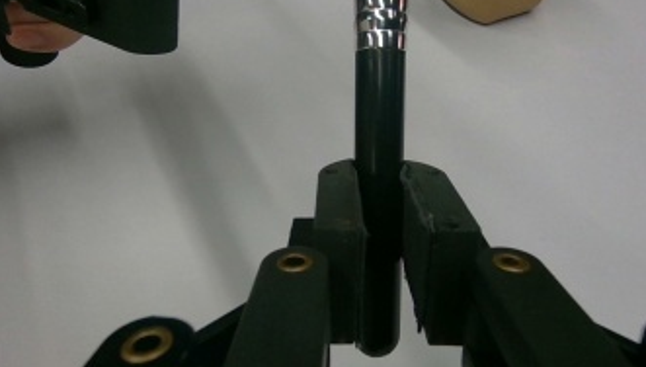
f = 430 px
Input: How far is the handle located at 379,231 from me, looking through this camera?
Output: 8.7 centimeters
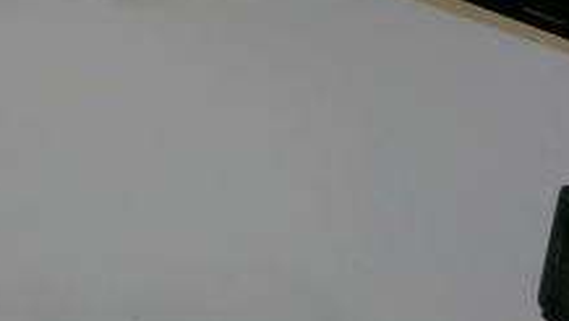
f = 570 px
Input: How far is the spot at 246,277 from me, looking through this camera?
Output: 20.5 centimeters
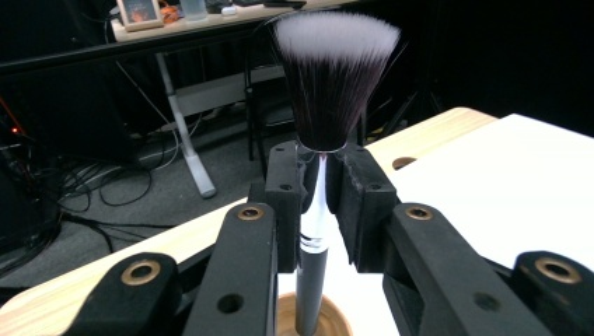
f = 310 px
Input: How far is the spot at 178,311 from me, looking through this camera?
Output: 6.1 centimeters
